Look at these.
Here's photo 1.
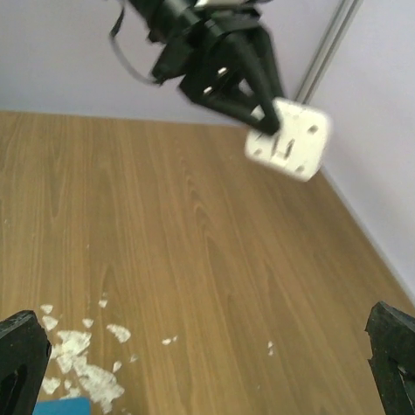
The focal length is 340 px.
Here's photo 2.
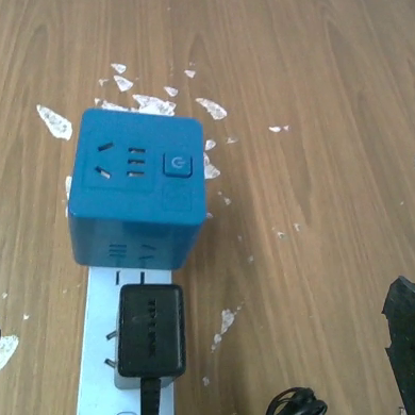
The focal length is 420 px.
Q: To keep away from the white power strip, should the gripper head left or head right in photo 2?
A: right
